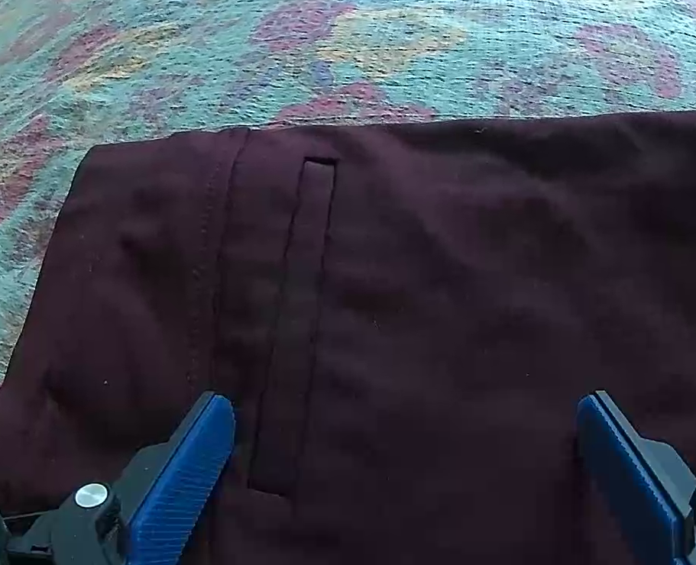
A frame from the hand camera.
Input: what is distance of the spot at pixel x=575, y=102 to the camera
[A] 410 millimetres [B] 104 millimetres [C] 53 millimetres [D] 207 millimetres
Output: D
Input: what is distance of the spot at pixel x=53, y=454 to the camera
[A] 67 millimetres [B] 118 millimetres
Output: B
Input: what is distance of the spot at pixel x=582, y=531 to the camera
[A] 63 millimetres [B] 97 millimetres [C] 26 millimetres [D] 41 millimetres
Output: B
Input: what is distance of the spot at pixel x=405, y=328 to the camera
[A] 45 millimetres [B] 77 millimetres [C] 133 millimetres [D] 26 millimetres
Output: C
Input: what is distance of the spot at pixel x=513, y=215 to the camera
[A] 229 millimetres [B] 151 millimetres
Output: B
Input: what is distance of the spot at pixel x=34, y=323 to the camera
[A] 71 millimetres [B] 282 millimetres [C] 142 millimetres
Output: C
